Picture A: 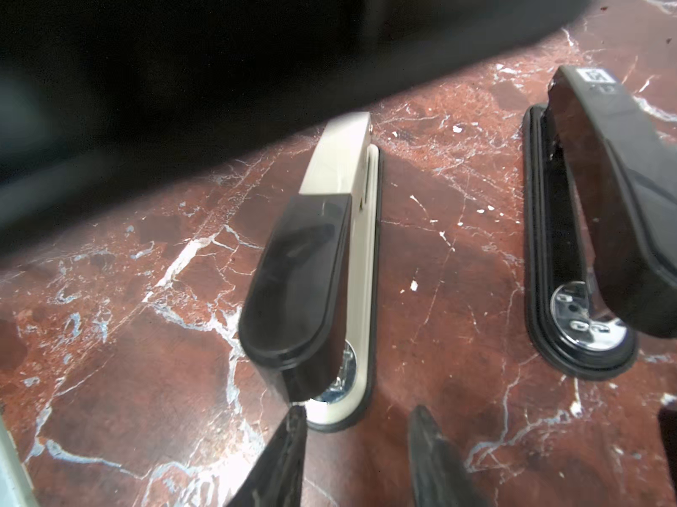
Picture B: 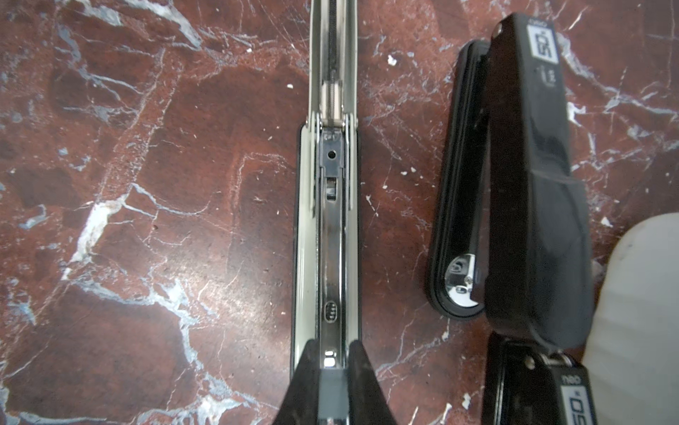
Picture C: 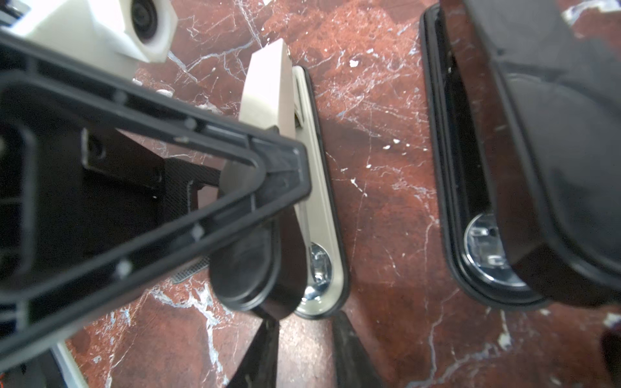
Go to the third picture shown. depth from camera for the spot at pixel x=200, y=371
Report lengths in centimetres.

13.8 centimetres.

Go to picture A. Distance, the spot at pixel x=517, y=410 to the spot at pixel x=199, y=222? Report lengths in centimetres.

20.3 centimetres.

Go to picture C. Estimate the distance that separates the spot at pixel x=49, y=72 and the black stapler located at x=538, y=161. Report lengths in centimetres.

11.4 centimetres.

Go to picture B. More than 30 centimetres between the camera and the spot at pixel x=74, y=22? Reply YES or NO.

NO.

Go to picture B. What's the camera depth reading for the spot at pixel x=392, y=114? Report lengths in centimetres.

14.8 centimetres.

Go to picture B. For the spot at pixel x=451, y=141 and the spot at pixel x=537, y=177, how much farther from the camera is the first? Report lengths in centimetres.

4.8 centimetres.

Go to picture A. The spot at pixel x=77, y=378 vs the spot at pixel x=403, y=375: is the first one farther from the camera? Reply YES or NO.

YES.

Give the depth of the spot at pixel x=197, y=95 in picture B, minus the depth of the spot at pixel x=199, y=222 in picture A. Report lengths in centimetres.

-5.6 centimetres.

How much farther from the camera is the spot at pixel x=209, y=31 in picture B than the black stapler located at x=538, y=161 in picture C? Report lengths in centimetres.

8.9 centimetres.

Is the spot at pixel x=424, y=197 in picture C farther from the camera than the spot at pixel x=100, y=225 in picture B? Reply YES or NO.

NO.

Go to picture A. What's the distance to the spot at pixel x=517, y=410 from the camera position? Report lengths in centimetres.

11.6 centimetres.

